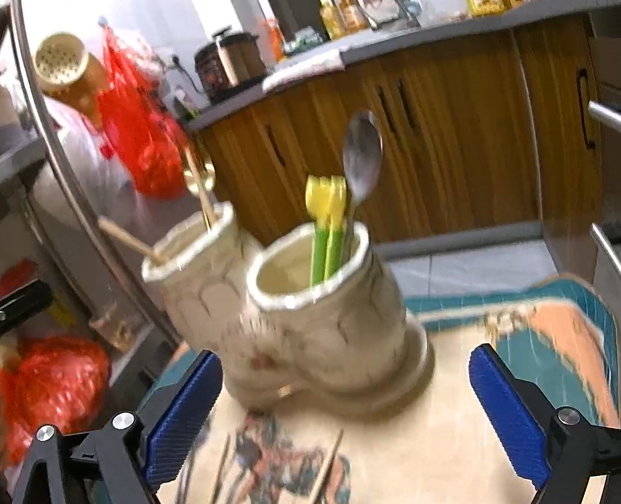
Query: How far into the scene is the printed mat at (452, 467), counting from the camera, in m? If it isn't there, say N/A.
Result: Around 0.150 meters.
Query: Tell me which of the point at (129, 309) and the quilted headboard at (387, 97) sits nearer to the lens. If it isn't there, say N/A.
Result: N/A
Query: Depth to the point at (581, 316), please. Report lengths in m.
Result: Estimated at 0.193 meters.
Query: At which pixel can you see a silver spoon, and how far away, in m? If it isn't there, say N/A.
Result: (362, 159), 0.183 meters
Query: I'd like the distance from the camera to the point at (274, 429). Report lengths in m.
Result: Its depth is about 0.233 meters.
